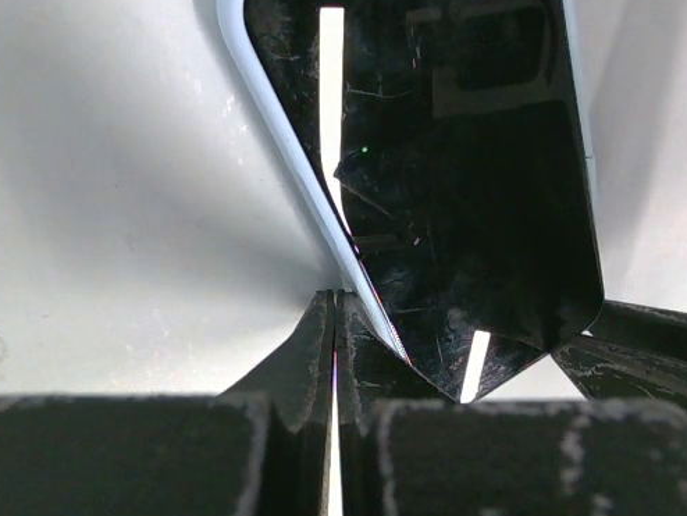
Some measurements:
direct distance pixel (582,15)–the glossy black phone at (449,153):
5 cm
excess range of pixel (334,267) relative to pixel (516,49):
2 cm
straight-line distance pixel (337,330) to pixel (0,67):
8 cm
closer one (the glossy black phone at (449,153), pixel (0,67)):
pixel (0,67)
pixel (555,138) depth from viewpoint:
14 cm
